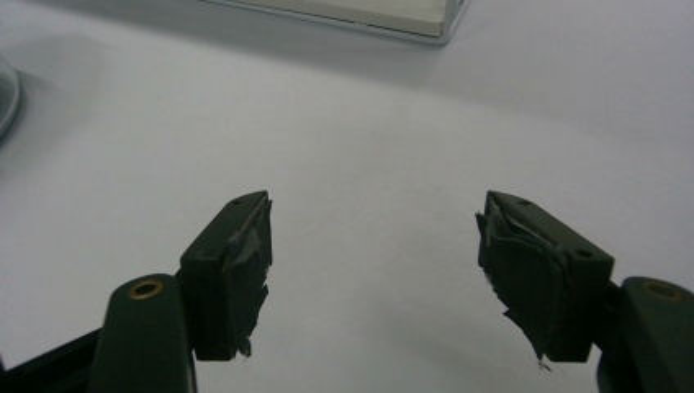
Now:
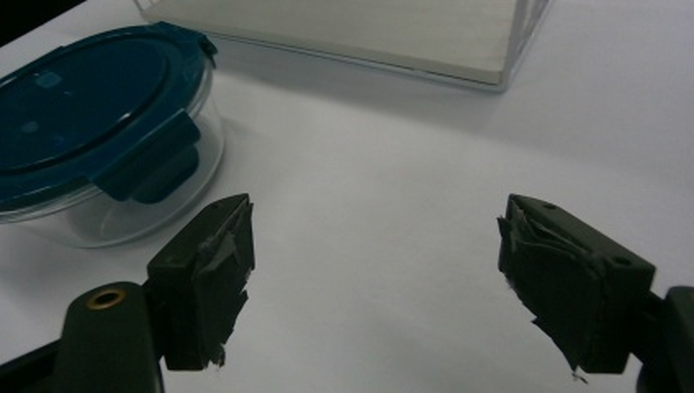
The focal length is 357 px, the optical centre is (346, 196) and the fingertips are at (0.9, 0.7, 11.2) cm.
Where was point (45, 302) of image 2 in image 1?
out of view
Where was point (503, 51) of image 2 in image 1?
[443, 2]
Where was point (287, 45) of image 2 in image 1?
out of view
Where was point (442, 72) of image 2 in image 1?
[381, 25]
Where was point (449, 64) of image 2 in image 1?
[388, 16]
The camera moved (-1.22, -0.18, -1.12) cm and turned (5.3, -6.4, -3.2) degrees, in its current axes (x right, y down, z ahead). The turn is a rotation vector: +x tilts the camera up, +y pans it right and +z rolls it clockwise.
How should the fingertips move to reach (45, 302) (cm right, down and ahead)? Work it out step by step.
Same point in image 1: out of view, so can't triangulate
Depth by eye ~ 19.6 cm
Right of the camera ~ -16.7 cm
Down from the camera ~ 5.9 cm
From the fingertips = (right, down, depth) - fingertips = (-16.7, 5.9, 19.6) - (0.9, 0.7, 11.2) = (-17.6, 5.2, 8.4) cm
Would the fingertips close on that exact spot? no
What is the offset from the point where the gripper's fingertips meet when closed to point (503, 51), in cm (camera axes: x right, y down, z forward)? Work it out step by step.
Same point in image 1: (443, 2)
Lens distortion: small
With the camera's turn undone = (443, 2) rotated by (-5.3, 6.4, 3.2) degrees = (492, 43)
Shift in x = 492 - 503 = -11 px
Pixels from centre = 492 - 346 = 146 px
Depth = (focal length * move right - pixels from centre * move ahead) / shift = (357 * (-1.22) - 146 * (-1.12)) / (-11) = (-435.54 - (-163.52)) / (-11) = -272.02 / (-11) = 24.7 cm
Right of the camera ~ 11.0 cm
Down from the camera ~ -10.1 cm
From the fingertips = (right, down, depth) - fingertips = (11.0, -10.1, 24.7) - (0.9, 0.7, 11.2) = (10.1, -10.8, 13.5) cm
Would the fingertips close on that exact spot? no
